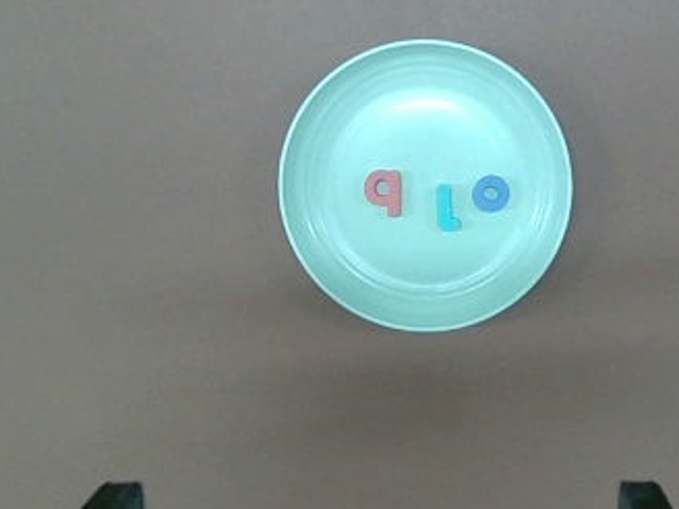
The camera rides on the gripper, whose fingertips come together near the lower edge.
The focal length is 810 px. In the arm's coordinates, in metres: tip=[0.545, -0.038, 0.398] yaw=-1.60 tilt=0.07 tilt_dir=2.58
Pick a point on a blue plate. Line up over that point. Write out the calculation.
Blue plate: at (425, 162)
Where the gripper would land: (441, 201)
Offset right in the image: about -0.010 m
Offset up in the image: about 0.027 m
Image right, in the arm's axes = (cos(yaw), sin(yaw)) = (cos(-1.60), sin(-1.60)) = (-0.029, -1.000)
Image up, in the arm's axes = (-sin(yaw), cos(yaw)) = (1.000, -0.029)
Move = offset right * image right + offset up * image up = -0.010 * (-0.029, -1.000) + 0.027 * (1.000, -0.029) = (0.027, 0.009) m
Target = tip + move = (0.545, -0.038) + (0.027, 0.009) = (0.572, -0.029) m
Length of the move = sqrt(0.027^2 + 0.009^2) = 0.028 m
Lined up to begin with (within 0.02 m)? 0.028 >= 0.02, so no
